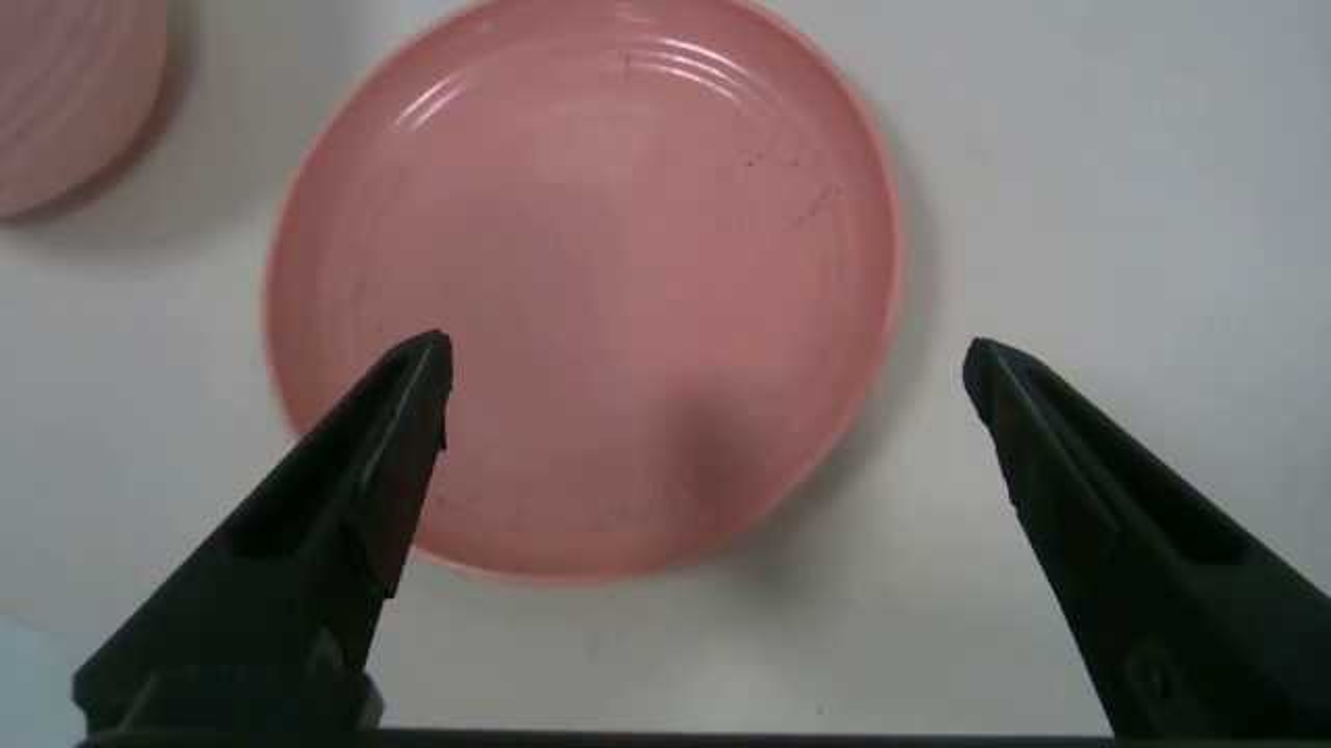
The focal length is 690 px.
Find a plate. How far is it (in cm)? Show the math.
Pixel: (587, 281)
Edge pixels: (265, 290), (899, 290)
Apparent size = 899 - 265 = 634 px
Real size ≈ 18.7 cm
Distance from the camera = focal length · real size / apparent size = 690 · 18.7 / 634 = 20.4 cm
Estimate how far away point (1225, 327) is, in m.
0.19
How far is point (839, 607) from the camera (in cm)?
18.3
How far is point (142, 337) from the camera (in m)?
0.23
